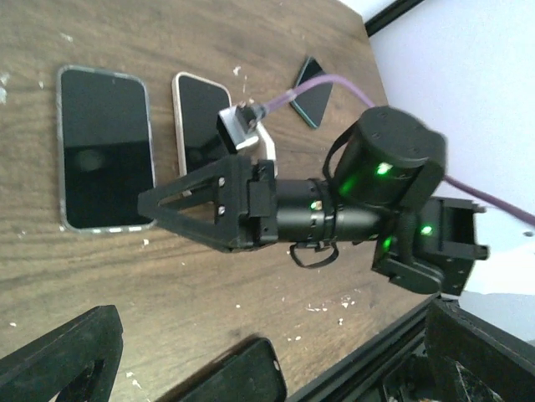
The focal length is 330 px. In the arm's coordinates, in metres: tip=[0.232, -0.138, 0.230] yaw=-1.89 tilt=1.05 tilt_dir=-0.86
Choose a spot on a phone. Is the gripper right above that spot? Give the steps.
Phone: at (106, 167)
Spot straight below the gripper: (79, 335)
Error right in the picture ≈ -0.009 m (as if seen from straight overhead; perspective puts the point's pixel right of the landing spot)
Error up in the picture ≈ 0.137 m
Picture right, in the arm's axes = (cos(yaw), sin(yaw)) = (cos(-1.89), sin(-1.89)) = (-0.314, -0.949)
Picture up, in the arm's axes = (-sin(yaw), cos(yaw)) = (0.949, -0.314)
Move = error right · picture right + error up · picture up = -0.009 · (-0.314, -0.949) + 0.137 · (0.949, -0.314) = (0.133, -0.034) m
Goal = tip + move = (0.232, -0.138) + (0.133, -0.034) = (0.365, -0.172) m
Length of the move = √(0.133² + (-0.034)²) = 0.137 m
Lined up (within 0.02 m)? 0.137 ≥ 0.02, so no
